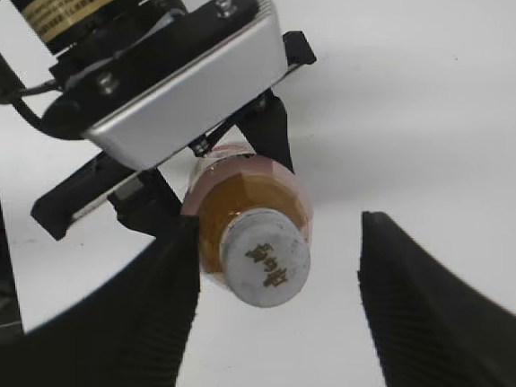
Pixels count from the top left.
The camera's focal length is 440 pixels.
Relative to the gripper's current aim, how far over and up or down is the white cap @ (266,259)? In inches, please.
left 0.2 in, down 0.1 in

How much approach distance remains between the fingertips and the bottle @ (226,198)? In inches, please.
1.3 in

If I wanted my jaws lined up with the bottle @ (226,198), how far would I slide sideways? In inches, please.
left 0.7 in

